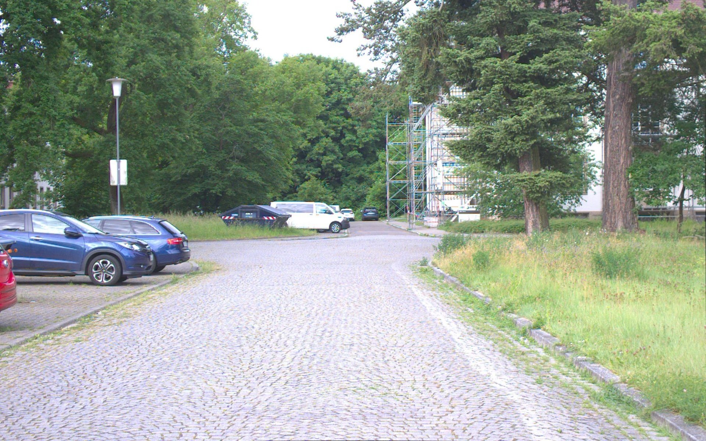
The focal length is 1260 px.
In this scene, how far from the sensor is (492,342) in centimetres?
1482

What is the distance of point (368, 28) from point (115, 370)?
103ft

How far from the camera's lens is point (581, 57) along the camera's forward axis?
37.1 m

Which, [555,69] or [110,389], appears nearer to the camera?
[110,389]

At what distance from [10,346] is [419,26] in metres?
24.9

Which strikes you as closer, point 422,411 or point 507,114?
point 422,411

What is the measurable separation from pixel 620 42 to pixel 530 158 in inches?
192

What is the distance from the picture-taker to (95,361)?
13.1 metres

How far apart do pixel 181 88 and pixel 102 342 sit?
216ft

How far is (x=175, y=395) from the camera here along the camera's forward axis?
10583mm

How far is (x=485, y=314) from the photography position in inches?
771

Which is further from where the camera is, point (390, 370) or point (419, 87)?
point (419, 87)

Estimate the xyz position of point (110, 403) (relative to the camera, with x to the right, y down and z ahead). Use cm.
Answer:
(-194, 150, 1014)

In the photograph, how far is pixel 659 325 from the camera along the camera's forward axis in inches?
555

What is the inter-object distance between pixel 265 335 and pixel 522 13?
2355 cm

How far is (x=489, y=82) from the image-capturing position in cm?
3785

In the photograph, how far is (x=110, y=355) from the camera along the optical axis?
1364 cm

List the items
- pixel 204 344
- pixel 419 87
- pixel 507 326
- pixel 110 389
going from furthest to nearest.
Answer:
1. pixel 419 87
2. pixel 507 326
3. pixel 204 344
4. pixel 110 389

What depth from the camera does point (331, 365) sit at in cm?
1230

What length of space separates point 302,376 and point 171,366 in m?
1.61

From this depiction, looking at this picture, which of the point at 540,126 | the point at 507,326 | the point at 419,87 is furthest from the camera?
the point at 419,87

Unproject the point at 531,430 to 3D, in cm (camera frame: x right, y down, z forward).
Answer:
(125, 148, 874)

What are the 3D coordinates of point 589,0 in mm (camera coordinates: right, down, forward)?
(7868, -7037, 41467)
